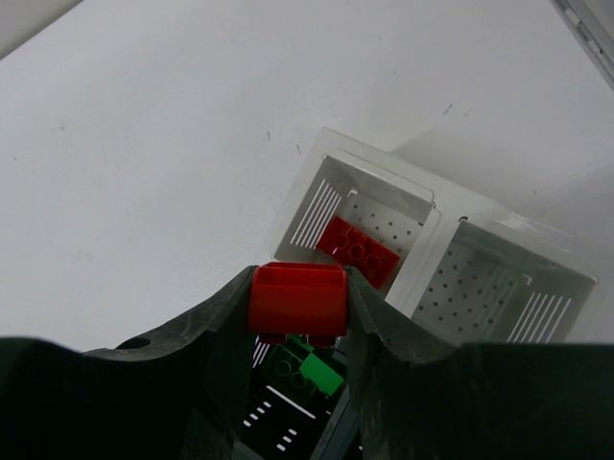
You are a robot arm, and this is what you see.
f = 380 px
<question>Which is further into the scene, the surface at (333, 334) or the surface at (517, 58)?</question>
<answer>the surface at (517, 58)</answer>
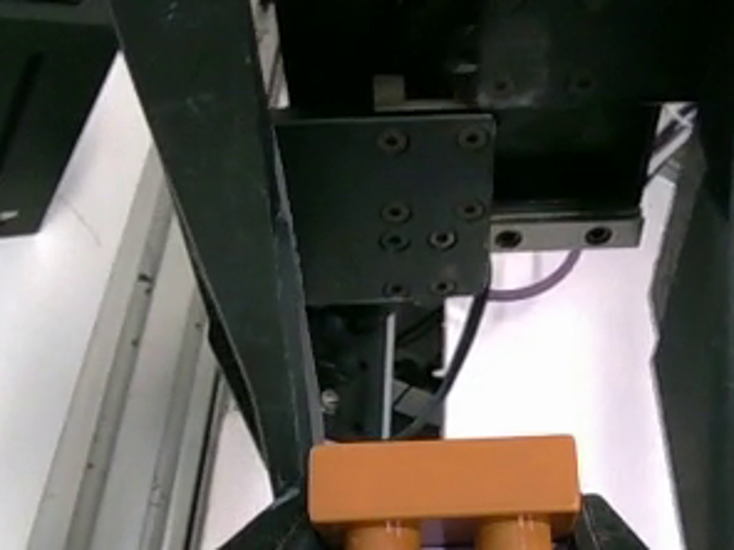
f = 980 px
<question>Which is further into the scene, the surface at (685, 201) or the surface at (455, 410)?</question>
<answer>the surface at (455, 410)</answer>
